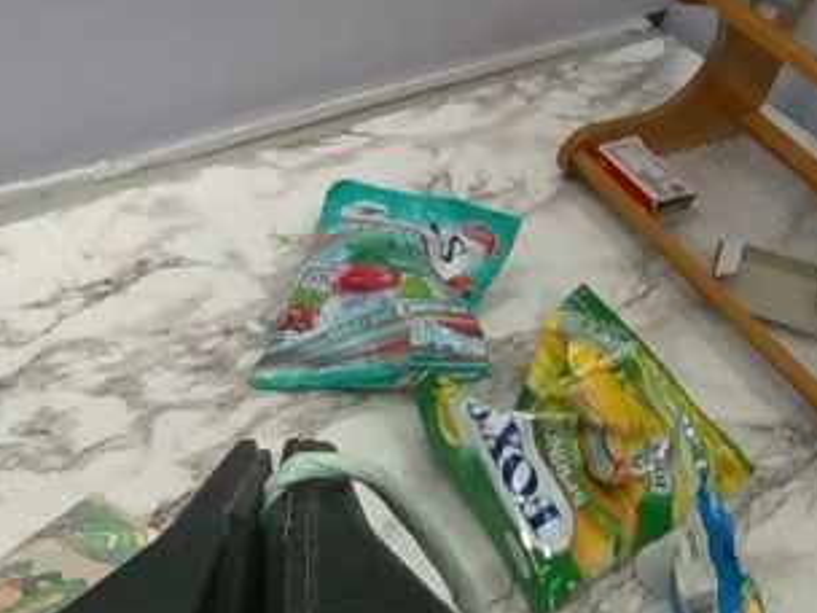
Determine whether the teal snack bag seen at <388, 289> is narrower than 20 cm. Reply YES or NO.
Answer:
YES
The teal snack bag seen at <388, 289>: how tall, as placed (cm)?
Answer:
5.3 cm
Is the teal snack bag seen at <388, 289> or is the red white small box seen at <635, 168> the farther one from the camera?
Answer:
The red white small box
